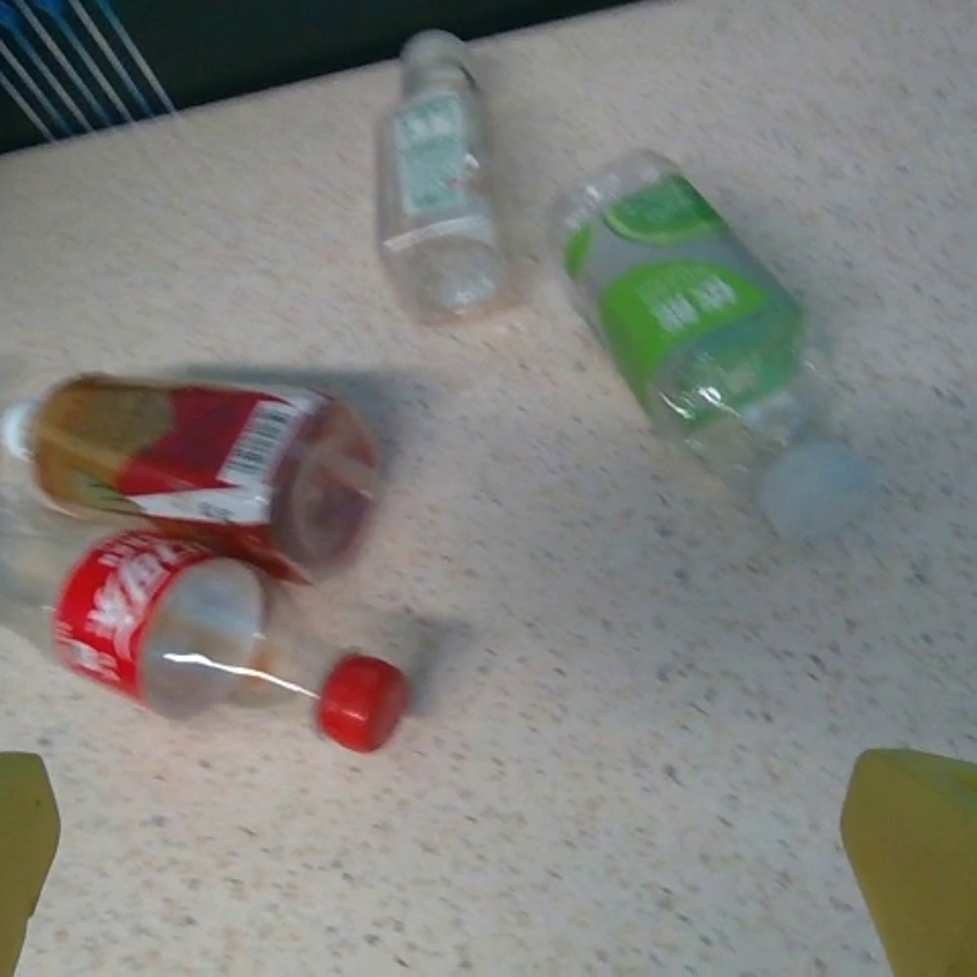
Which vertical rule-of-thirds line is the bottle seen at x=701, y=330 farther from: right or left?
Answer: left
If the arm is centered on the red cap seen at x=365, y=697 and needs to be centered on the bottle seen at x=701, y=330, does it move left or right in the camera view?
Answer: right
Claim one: the bottle seen at x=701, y=330 is longer than the red cap seen at x=365, y=697. Claim two: the bottle seen at x=701, y=330 is shorter than the red cap seen at x=365, y=697. Which one can be accepted, claim one or claim two?
Answer: claim one
When resizing the outline of the red cap seen at x=365, y=697 to match the bottle seen at x=701, y=330, would a scale factor below 1 be an error?
Answer: yes
If paint floods the photo upward from the bottom, does the bottle seen at x=701, y=330 stay clear of it longer than the red cap seen at x=365, y=697?
Answer: yes
